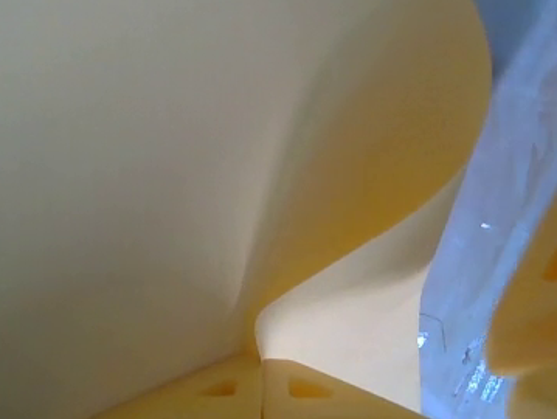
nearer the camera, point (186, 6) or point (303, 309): point (186, 6)
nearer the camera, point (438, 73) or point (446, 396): point (438, 73)
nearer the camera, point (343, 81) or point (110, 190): point (110, 190)
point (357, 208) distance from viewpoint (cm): 10.5
